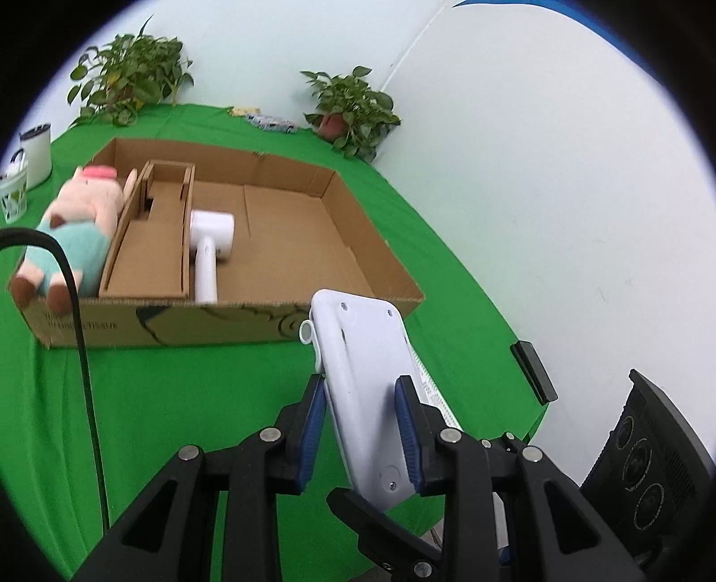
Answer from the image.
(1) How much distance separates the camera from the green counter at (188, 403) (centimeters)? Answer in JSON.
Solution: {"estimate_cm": 19.5}
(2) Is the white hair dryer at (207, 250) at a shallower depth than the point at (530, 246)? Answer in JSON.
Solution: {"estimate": true}
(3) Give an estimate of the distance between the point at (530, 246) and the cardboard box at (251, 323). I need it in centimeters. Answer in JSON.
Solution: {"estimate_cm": 67.0}
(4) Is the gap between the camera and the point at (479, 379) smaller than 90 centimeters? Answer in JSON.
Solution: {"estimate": true}
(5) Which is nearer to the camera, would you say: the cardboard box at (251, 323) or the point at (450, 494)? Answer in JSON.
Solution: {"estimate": "point at (450, 494)"}
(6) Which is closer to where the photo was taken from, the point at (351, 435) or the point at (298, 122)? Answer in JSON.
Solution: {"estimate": "point at (351, 435)"}
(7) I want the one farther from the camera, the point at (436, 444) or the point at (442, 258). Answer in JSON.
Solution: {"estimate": "point at (442, 258)"}
